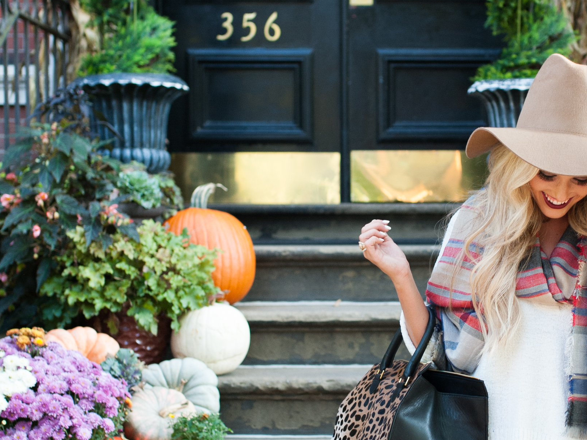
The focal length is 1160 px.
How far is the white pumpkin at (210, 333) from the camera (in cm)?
412.1
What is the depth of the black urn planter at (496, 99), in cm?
490.6
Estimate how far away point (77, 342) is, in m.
3.82
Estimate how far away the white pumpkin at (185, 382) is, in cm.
389.6
